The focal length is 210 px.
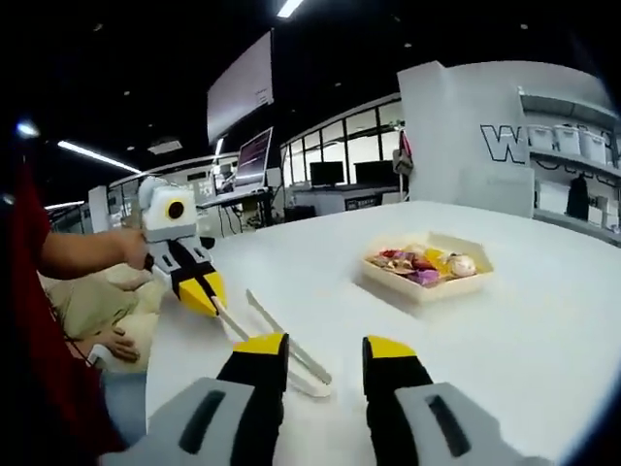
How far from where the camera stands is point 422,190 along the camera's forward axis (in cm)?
231.9

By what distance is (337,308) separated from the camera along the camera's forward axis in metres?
0.23

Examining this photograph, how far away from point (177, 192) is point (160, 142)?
5.00 metres

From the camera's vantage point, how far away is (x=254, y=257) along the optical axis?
0.41 meters

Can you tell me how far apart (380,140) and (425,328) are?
3786 mm

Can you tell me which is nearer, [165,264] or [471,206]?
[165,264]

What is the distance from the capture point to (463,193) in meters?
1.94

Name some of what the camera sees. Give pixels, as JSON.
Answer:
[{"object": "white counter", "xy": [543, 330]}]

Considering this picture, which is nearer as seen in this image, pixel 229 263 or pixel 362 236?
pixel 229 263

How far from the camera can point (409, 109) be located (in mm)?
2100

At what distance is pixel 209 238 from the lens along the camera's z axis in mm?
526

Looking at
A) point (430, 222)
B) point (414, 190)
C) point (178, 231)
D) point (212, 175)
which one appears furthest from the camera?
point (212, 175)

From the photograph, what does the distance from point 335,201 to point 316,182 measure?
673 mm

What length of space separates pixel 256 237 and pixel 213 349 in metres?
0.43

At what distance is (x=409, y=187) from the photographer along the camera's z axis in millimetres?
2464

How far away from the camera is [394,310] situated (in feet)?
0.69

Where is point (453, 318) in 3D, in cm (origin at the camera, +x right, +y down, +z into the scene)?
(14.1, 8.2, 17.5)

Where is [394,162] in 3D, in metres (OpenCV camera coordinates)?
(0.954, -1.049, 2.427)
